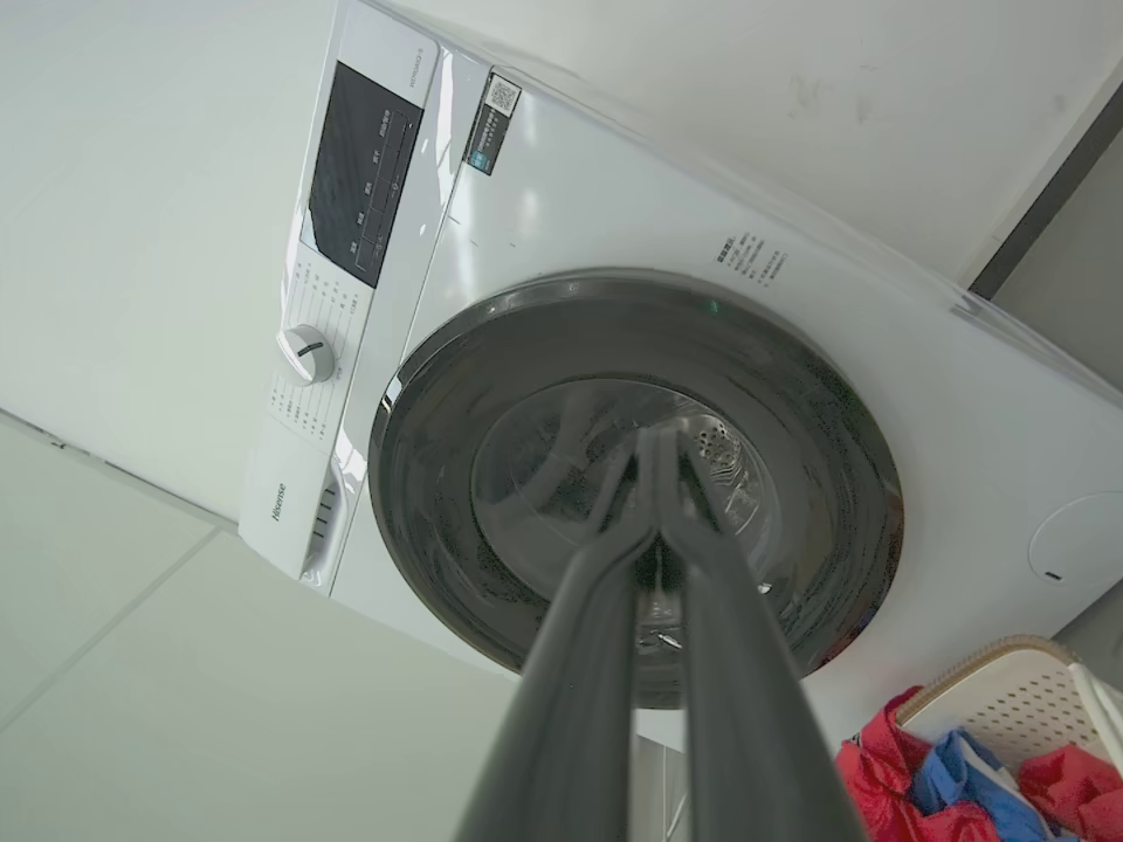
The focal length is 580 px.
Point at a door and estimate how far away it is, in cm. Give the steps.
Location: (831, 467)
Opposite edges: (371, 470), (896, 470)
Size in the image = 896 - 371 = 525 px
Actual size ≈ 45.6 cm
Distance = focal length · actual size / size in the image = 580 · 45.6 / 525 = 50.4 cm
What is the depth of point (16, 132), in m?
1.025
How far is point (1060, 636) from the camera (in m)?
0.604
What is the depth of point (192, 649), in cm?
110.3
